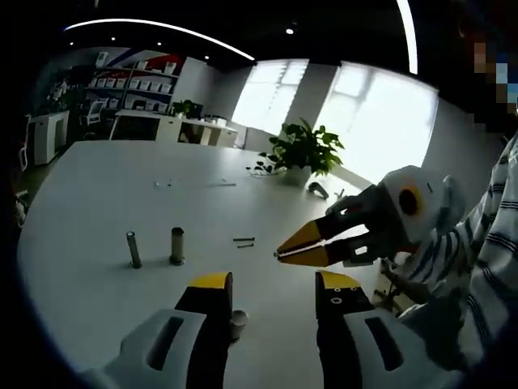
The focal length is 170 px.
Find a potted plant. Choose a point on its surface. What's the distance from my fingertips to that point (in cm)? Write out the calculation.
Where the fingertips would meet: pixel (275, 279), depth ≈ 11.6 cm
Potted plant: pixel (304, 150), depth ≈ 85.5 cm
Ahead = object depth - fingertip depth = 85.5 - 11.6 = 73.9 cm
Right of the fingertips ≈ 17.3 cm
Down from the fingertips ≈ -30.7 cm
Distance = sqrt(ahead^2 + right^2 + down^2) = sqrt(73.9^2 + 17.3^2 + (-30.7)^2) = 81.9 cm
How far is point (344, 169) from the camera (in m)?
2.328
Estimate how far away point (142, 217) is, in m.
0.290
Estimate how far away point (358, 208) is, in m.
0.166
